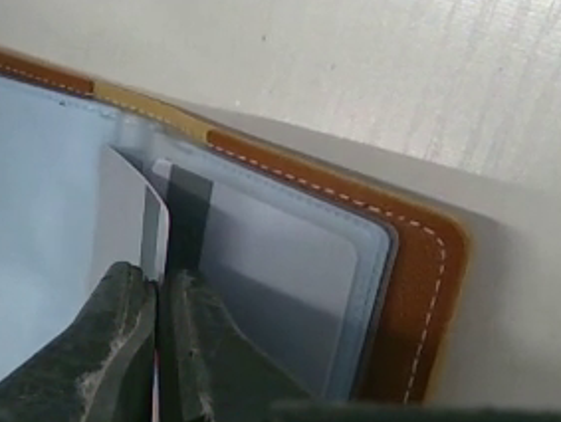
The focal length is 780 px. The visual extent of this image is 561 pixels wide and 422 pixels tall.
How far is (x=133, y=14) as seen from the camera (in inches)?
7.02

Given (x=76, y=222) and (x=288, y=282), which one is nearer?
(x=288, y=282)

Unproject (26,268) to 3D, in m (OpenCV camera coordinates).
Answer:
(-0.064, 0.015, 0.190)

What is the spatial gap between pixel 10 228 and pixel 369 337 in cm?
9.6

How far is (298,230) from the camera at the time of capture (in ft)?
0.50

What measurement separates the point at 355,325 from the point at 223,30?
6.8cm

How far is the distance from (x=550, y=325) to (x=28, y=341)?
0.404 ft

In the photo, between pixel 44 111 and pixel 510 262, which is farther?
pixel 44 111

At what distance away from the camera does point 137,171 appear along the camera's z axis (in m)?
0.17

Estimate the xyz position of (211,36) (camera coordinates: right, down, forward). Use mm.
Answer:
(-15, -38, 168)

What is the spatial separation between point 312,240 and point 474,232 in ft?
0.10

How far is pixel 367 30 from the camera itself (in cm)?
15.0

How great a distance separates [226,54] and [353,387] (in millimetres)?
73

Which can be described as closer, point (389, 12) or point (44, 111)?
point (389, 12)

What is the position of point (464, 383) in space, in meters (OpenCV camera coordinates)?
(0.033, 0.031, 0.149)

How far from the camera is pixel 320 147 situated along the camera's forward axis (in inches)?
6.22

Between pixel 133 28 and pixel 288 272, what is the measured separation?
0.07m

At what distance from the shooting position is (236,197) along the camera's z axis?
15.7 cm

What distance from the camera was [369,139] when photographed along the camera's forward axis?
152 mm

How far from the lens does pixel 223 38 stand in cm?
16.6

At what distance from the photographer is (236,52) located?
16.5 centimetres
